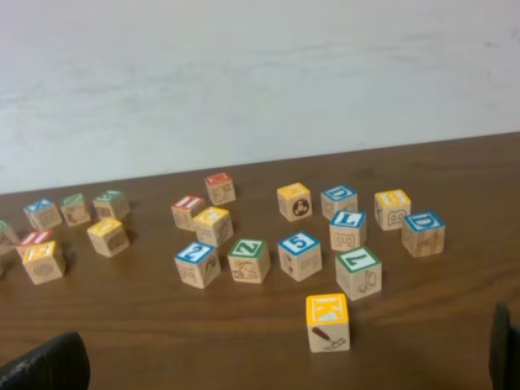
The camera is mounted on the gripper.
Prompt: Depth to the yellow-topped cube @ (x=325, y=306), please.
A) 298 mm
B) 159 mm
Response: A) 298 mm

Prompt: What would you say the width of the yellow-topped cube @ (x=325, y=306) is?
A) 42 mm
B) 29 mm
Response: B) 29 mm

